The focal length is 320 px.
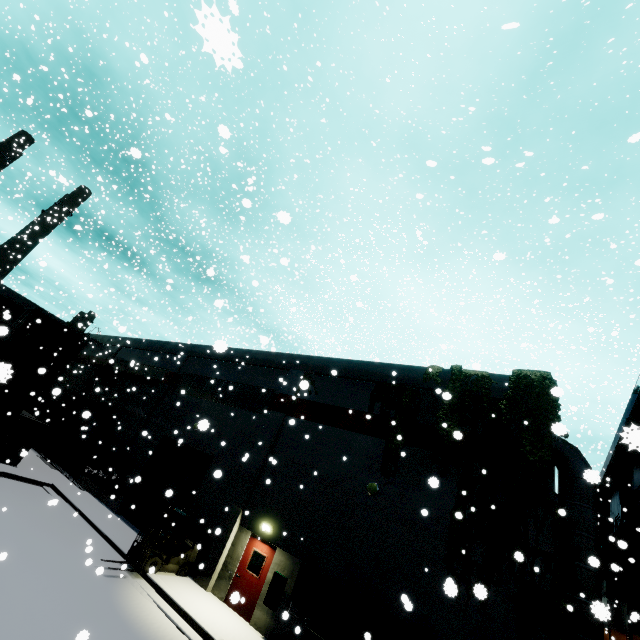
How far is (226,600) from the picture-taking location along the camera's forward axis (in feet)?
40.4

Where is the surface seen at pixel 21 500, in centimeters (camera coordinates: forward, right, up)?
(1438, -1342, -811)

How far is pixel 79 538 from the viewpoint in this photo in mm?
13094

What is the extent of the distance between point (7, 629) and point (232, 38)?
450 inches

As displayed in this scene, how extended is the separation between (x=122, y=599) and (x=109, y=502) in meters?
10.6

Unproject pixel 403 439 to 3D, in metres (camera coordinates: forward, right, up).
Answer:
(12.69, 3.31, -4.74)

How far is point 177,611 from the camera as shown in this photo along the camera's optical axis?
10453 mm

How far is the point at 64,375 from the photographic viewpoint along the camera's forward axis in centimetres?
3269

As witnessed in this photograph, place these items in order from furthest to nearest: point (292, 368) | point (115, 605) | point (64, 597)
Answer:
point (292, 368) → point (115, 605) → point (64, 597)

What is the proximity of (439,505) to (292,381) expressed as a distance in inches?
352

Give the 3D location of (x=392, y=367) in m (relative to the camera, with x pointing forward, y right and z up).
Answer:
(14.86, 3.37, -2.21)

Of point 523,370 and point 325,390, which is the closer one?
point 523,370

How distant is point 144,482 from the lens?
18.6 m

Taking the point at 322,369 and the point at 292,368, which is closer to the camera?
the point at 322,369

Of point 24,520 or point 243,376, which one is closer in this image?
point 24,520

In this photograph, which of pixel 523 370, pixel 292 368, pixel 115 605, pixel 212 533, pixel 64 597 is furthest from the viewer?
pixel 292 368

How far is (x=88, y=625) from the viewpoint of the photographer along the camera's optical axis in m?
8.09

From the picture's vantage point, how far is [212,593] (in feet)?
41.6

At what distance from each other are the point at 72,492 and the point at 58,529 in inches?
240

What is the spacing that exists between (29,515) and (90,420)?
14.0m

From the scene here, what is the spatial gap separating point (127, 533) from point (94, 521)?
160 centimetres

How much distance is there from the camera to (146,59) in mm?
5484

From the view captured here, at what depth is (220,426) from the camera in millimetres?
18016
